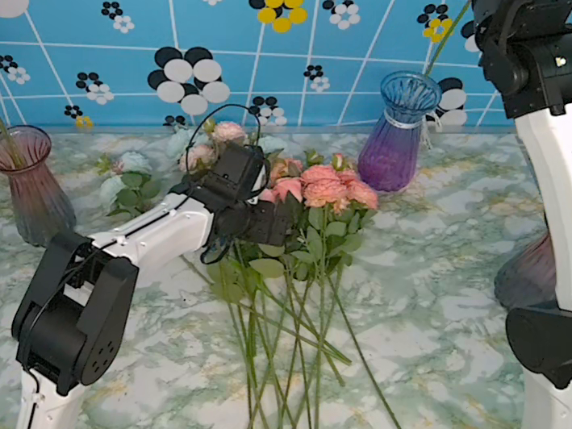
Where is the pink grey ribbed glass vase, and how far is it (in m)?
(45, 218), 0.992 m
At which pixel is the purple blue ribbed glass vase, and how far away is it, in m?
(390, 152), 1.191 m
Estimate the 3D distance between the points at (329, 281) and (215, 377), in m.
0.24
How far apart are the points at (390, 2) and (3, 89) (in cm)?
76.2
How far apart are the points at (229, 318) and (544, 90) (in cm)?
59.0
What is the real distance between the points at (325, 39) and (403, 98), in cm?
18.7
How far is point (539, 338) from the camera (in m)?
0.55
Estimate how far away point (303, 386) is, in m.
0.88
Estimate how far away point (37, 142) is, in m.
0.94
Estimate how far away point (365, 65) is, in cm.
115.4
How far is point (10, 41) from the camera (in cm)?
109.5
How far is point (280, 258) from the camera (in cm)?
97.4
